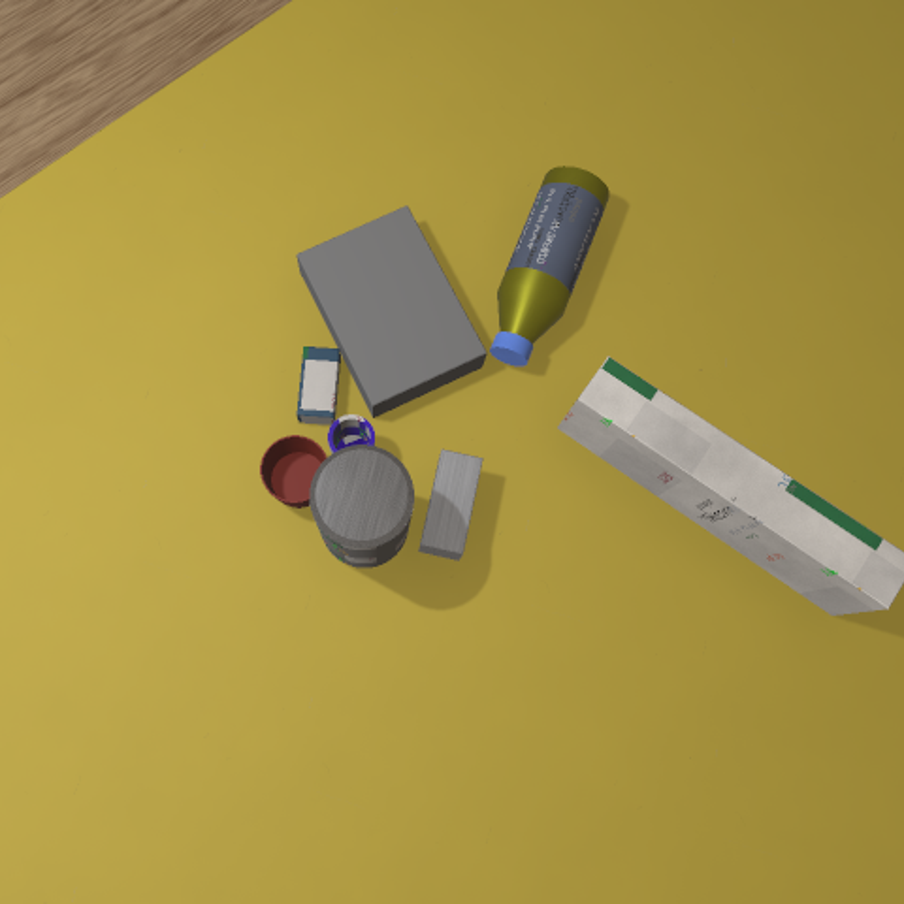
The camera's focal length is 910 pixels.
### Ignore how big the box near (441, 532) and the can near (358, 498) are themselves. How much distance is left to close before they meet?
about 1 cm

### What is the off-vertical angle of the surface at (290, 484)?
about 90°

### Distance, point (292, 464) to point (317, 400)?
about 5 cm

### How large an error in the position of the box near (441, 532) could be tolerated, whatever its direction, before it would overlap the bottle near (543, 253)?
about 8 cm

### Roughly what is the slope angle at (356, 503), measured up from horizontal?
about 0°

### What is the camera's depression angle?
about 76°

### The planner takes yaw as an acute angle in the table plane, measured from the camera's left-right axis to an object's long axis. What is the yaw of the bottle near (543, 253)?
about 69°

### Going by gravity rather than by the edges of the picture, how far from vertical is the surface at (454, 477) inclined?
about 90°

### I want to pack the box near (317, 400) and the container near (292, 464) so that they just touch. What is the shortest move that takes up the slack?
about 2 cm

